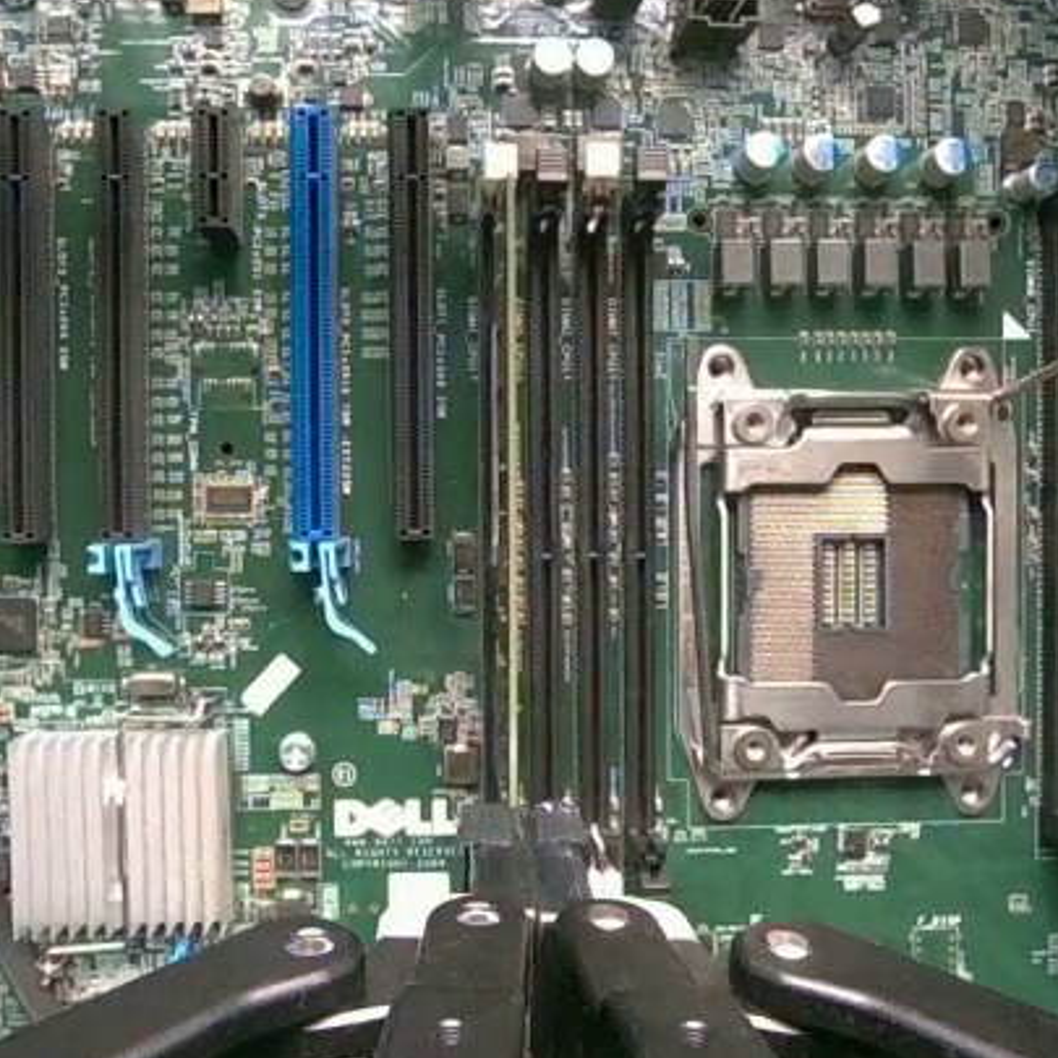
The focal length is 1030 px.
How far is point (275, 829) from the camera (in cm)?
22.2
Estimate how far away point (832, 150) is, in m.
0.218
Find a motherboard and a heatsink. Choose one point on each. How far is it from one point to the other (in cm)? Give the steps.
Motherboard: pixel (466, 228), depth ≈ 22.3 cm
Heatsink: pixel (118, 811), depth ≈ 21.4 cm
Gap in the image plane ≈ 14.4 cm
Depth gap = 22.3 − 21.4 = 0.9 cm
Straight-line distance = √(gap in the image plane² + depth gap²) = √(14.4² + 0.9²) = 14.4 cm
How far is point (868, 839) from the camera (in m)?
0.227
